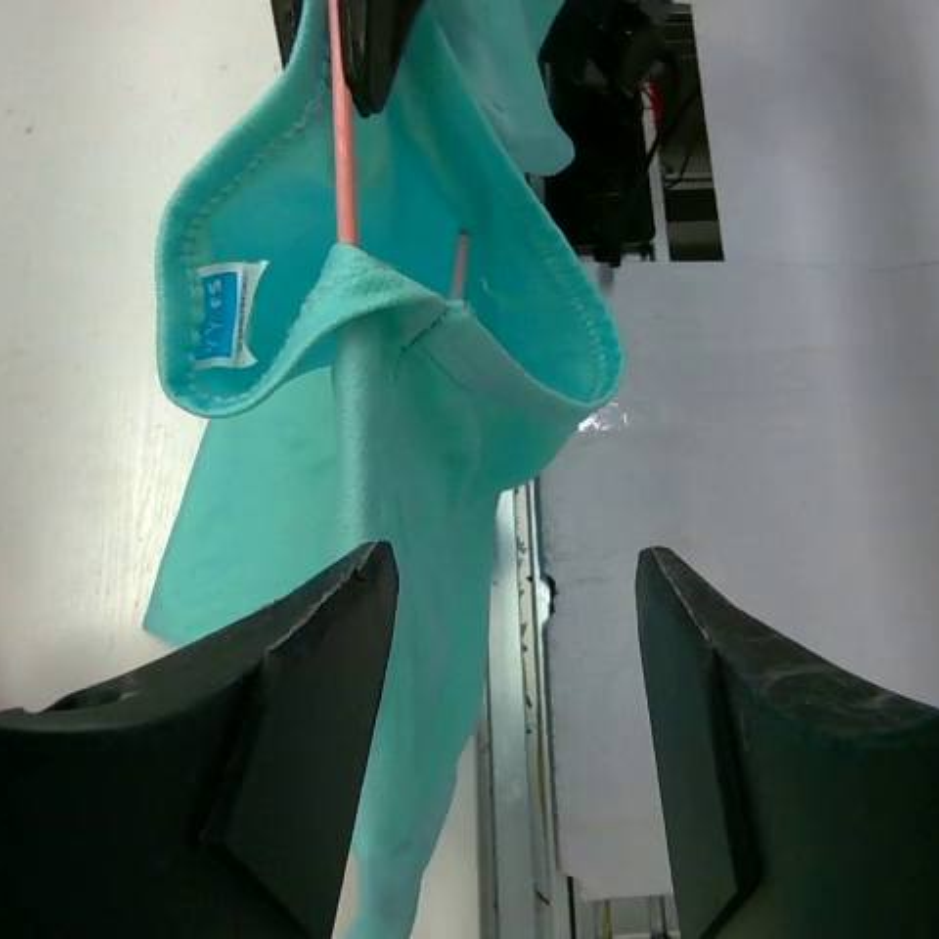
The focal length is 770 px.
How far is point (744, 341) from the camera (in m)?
0.49
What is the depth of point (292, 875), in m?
0.09
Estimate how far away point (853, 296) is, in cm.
50.4
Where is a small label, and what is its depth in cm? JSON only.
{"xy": [227, 284], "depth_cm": 17.3}
